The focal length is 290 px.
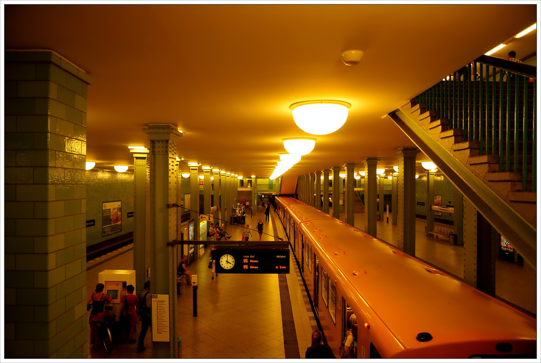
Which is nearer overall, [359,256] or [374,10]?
[374,10]

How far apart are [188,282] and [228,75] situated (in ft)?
32.2

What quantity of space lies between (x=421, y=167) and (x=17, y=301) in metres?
20.9

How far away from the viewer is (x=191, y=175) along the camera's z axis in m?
14.8

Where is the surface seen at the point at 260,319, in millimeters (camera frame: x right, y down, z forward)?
(-280, 3771, 7922)

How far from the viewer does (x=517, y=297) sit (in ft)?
27.7

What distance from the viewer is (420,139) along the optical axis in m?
3.69

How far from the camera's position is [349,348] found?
3.93m

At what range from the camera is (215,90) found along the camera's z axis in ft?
10.8

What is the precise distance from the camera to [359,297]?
12.2ft

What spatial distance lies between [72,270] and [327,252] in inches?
180

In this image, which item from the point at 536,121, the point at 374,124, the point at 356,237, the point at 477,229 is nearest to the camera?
the point at 536,121

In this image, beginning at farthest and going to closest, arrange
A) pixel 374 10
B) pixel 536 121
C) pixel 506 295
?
pixel 506 295 > pixel 536 121 > pixel 374 10

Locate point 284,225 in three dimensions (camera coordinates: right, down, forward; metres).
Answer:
(1.06, 3.31, 22.08)

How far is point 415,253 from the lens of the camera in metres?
13.9

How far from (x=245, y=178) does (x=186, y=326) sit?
4072 cm

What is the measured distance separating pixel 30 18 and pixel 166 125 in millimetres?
3367

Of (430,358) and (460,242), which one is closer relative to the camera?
(430,358)

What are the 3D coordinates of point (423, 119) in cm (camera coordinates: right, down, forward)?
(188, -76, 356)

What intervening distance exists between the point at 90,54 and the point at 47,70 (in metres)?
0.34

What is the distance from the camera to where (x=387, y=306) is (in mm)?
3291

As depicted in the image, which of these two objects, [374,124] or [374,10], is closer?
[374,10]

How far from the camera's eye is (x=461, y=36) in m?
2.11
